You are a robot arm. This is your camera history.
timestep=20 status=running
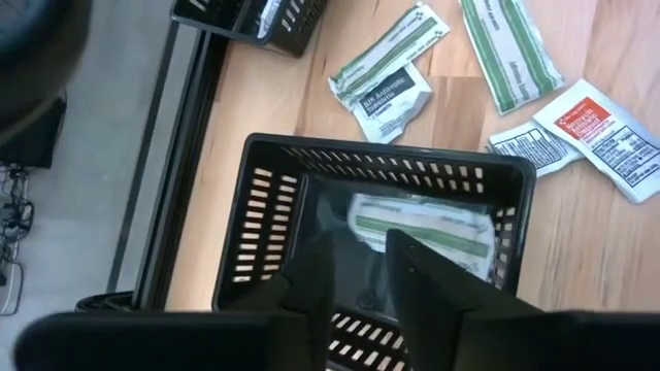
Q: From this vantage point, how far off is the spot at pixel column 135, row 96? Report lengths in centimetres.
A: 168.9 cm
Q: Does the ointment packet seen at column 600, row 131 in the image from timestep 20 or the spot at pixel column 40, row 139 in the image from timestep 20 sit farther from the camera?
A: the spot at pixel column 40, row 139 in the image from timestep 20
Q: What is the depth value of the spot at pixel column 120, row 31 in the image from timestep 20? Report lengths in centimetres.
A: 185.3 cm
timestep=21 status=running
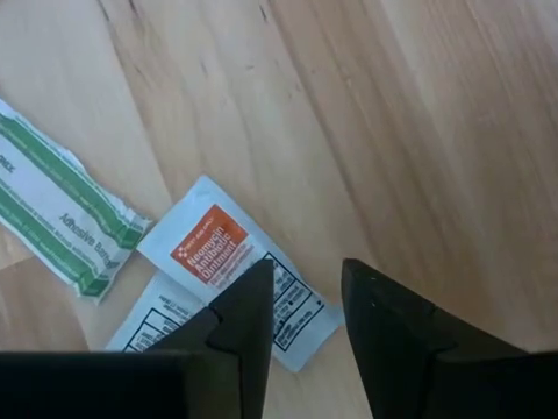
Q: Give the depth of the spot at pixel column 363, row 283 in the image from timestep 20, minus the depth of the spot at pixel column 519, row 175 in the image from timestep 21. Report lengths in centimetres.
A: 9.7 cm
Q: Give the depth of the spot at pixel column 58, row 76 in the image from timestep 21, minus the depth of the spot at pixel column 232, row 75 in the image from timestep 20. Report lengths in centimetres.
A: -16.9 cm
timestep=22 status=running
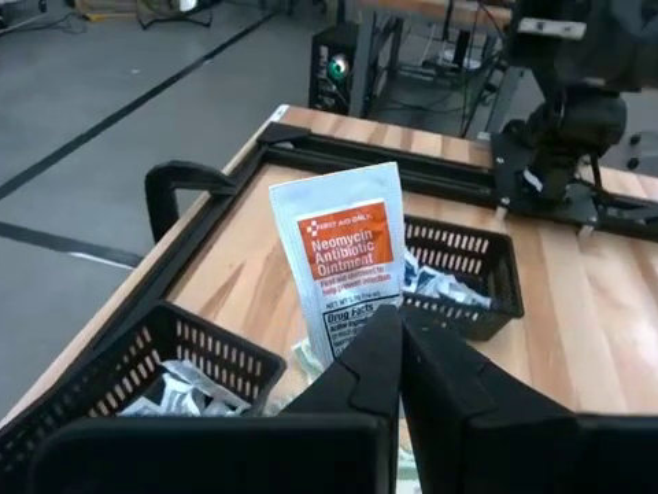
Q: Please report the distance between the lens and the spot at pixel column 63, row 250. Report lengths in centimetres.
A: 160.9 cm
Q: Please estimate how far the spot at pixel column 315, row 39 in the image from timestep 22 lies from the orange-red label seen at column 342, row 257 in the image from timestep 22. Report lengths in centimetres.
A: 225.1 cm
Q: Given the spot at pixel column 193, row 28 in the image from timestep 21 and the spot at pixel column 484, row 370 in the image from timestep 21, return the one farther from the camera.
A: the spot at pixel column 193, row 28 in the image from timestep 21
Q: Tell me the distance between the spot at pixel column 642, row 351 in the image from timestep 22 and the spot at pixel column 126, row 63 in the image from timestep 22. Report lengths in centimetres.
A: 327.0 cm
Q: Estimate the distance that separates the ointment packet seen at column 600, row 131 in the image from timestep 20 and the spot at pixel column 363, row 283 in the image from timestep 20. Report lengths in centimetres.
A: 15.4 cm
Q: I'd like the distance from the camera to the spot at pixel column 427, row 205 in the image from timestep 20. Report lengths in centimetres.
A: 19.2 cm
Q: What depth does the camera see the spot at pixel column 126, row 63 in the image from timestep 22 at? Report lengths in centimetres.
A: 294.8 cm
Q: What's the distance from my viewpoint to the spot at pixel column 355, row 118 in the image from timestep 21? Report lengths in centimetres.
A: 12.2 cm
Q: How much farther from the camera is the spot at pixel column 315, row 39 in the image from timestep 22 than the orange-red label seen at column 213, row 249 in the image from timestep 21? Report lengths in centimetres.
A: 201.5 cm
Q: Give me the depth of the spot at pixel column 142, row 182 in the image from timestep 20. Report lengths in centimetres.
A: 155.4 cm
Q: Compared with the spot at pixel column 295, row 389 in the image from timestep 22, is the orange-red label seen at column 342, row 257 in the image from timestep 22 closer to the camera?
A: yes
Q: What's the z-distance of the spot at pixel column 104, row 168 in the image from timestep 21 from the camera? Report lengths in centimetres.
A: 12.4 cm
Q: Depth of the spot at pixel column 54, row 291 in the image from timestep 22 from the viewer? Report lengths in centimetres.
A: 146.6 cm
